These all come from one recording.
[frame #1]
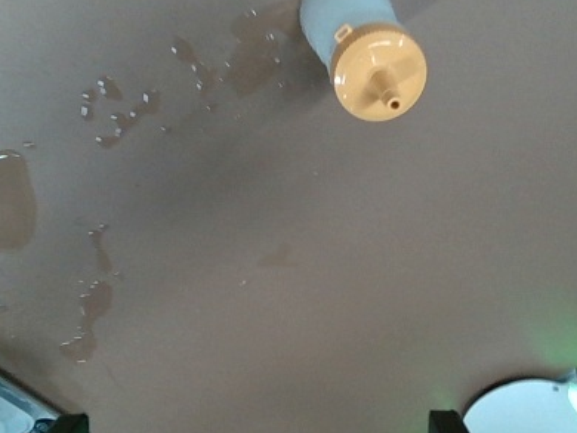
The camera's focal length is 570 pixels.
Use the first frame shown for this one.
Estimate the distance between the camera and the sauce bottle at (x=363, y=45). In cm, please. 31.0
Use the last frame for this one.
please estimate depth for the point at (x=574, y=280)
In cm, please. 62.2
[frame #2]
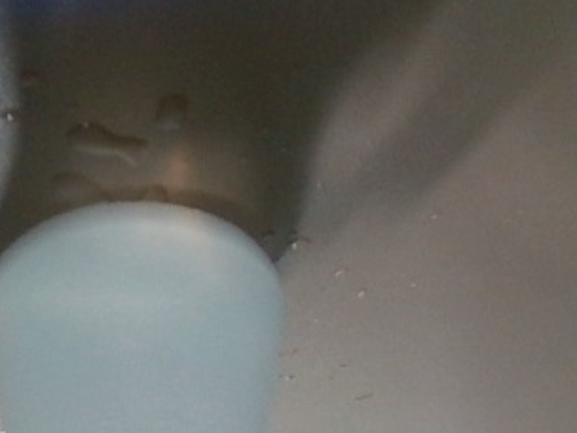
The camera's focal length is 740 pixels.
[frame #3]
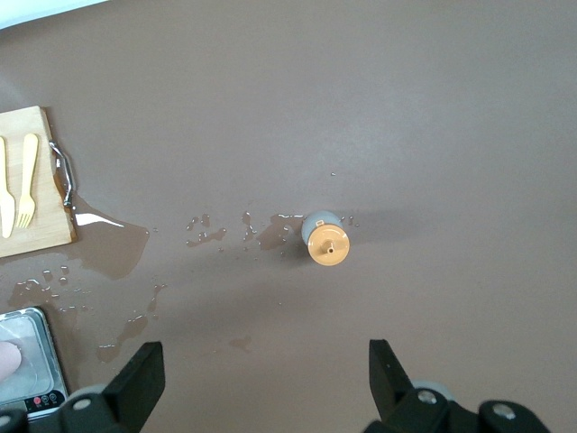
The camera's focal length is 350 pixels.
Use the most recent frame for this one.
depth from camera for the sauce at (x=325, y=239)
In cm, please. 44.2
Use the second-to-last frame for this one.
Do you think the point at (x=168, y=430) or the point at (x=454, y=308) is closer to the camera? point at (x=168, y=430)
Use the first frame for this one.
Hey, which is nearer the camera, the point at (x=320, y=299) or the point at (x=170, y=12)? point at (x=170, y=12)
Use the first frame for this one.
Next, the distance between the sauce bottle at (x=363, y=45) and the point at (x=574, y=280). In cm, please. 44.6
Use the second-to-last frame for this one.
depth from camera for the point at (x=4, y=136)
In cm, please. 12.9
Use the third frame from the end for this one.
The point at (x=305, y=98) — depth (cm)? 49.2
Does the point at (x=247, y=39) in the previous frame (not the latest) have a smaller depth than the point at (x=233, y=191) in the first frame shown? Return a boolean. True
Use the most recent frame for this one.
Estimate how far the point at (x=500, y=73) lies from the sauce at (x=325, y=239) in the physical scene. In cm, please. 42.4
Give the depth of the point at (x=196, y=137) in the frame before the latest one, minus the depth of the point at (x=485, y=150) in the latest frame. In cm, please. -44.3
